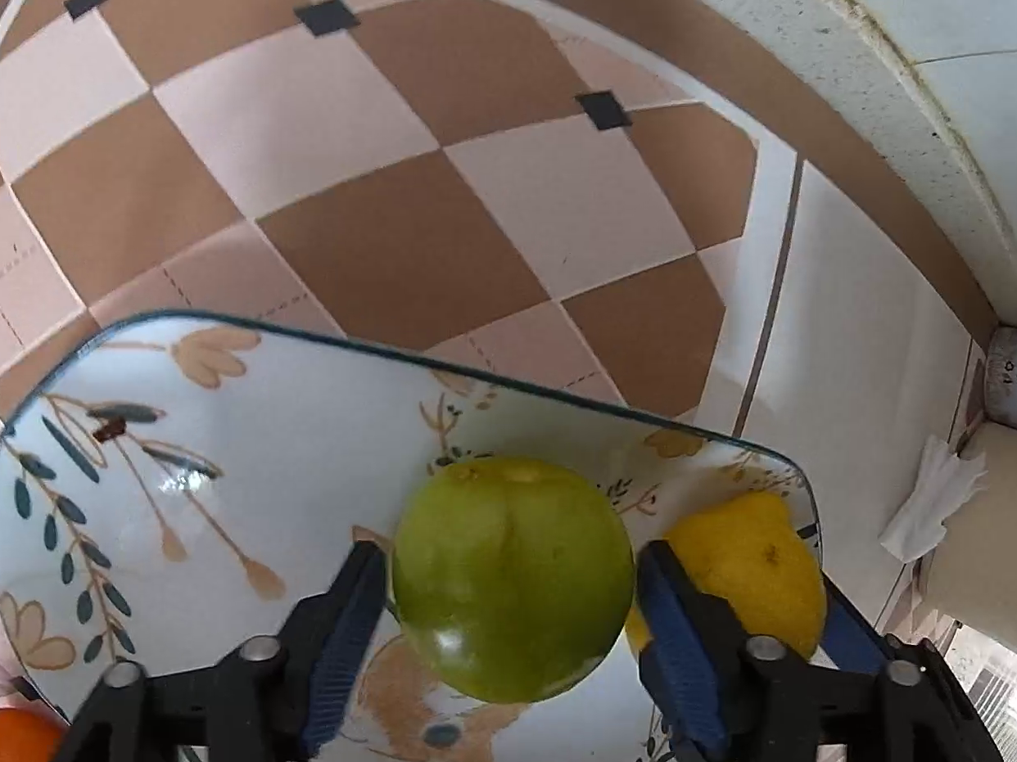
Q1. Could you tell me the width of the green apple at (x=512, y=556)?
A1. Something like 2.1 inches.

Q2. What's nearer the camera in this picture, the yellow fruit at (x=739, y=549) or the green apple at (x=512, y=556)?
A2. The green apple, it seems.

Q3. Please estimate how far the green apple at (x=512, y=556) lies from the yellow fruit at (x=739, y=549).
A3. About 2.5 inches, straight-line.

